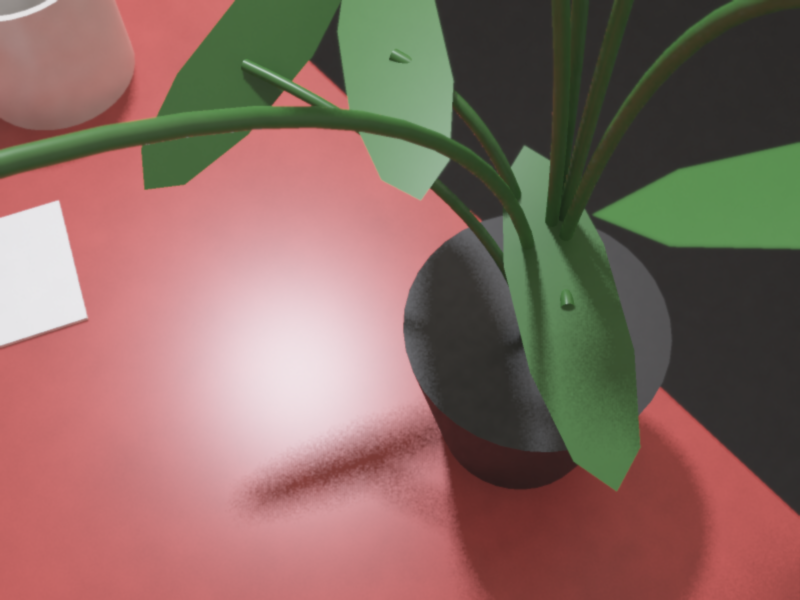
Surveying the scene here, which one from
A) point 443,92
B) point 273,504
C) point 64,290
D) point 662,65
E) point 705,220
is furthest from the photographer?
point 64,290

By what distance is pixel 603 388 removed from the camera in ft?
0.872

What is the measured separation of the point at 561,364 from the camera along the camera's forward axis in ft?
0.883

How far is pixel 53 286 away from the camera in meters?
0.450

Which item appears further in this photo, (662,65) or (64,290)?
(64,290)

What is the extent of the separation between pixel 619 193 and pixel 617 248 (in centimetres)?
121.7

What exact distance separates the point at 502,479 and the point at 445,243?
98 millimetres

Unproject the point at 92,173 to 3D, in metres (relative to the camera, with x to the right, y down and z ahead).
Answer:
(-0.153, -0.063, 0.483)

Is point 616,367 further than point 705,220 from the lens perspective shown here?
Yes

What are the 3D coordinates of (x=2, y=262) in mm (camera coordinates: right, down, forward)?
(-187, -18, 457)

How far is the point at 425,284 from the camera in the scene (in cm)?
35.1

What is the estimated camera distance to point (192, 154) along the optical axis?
0.314m

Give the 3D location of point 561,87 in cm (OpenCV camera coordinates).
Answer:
(3.8, -5.0, 22.8)

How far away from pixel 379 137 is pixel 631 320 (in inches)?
5.19

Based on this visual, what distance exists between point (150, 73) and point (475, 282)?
25.4cm

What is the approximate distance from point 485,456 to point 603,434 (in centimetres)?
9.4

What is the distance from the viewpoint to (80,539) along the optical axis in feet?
1.296

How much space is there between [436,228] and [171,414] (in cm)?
14.9

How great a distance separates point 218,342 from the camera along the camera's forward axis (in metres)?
0.437

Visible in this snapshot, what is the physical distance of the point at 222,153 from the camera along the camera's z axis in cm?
31.4

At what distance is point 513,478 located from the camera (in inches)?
14.76

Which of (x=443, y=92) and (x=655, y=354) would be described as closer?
(x=443, y=92)

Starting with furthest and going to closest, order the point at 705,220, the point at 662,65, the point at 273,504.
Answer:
the point at 273,504, the point at 662,65, the point at 705,220
